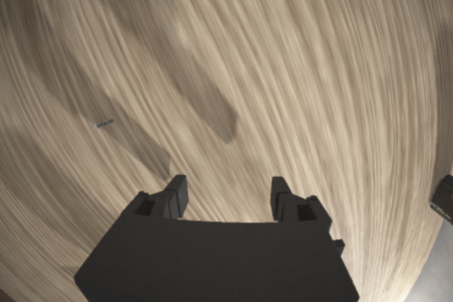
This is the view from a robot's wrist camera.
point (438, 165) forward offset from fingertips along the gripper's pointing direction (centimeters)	9
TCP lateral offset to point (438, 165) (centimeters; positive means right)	33
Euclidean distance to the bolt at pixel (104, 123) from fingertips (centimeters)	11
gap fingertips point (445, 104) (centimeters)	32
